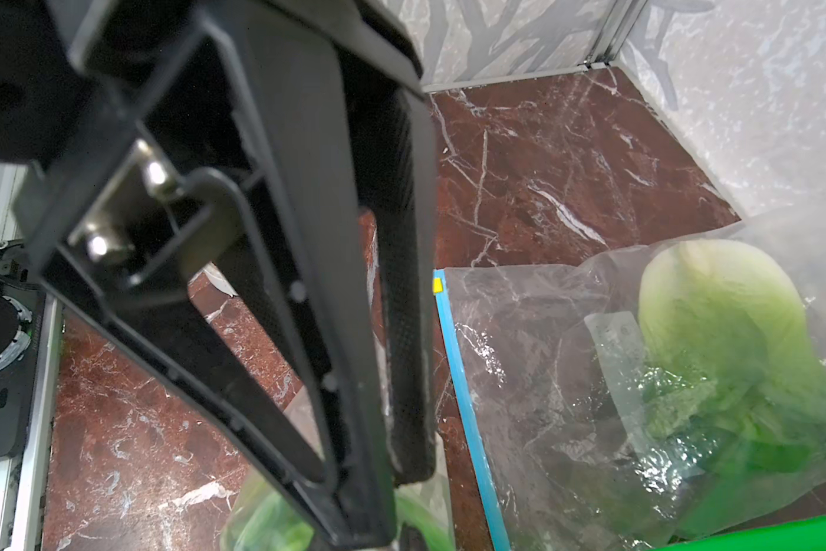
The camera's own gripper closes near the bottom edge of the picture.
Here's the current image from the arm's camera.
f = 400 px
Question: is the blue zip strip at (472, 427) left of the jaws
Answer: No

Question: Along the line the hand is pointing, how far ahead of the fingertips does the blue zip strip at (472, 427) lie?
Answer: Approximately 8 in

